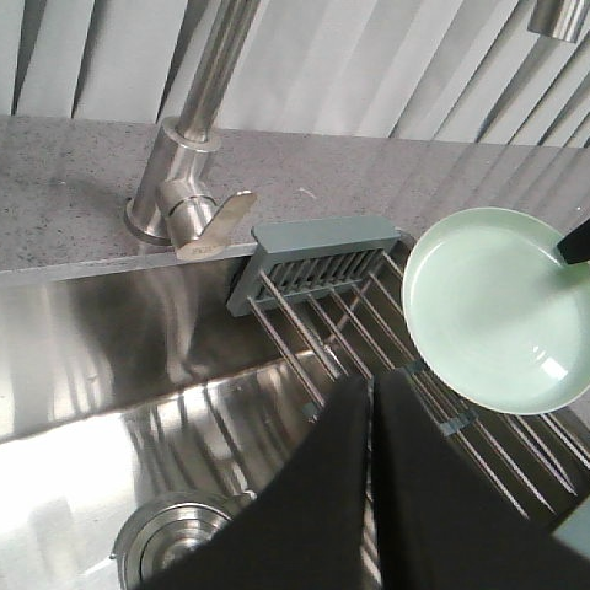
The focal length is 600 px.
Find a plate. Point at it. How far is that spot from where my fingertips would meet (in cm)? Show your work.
Where the fingertips would meet: pixel (364, 421), depth ≈ 12.0 cm
Plate: pixel (508, 322), depth ≈ 51.8 cm
Ahead = object depth − fingertip depth = 51.8 − 12.0 = 39.8 cm
Right of the fingertips ≈ 12.4 cm
Down from the fingertips ≈ 1.5 cm
Distance = √(ahead² + right² + down²) = √(39.8² + 12.4² + 1.5²) = 41.7 cm
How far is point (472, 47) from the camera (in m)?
0.828
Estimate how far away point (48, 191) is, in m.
0.455
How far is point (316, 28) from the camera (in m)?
0.646
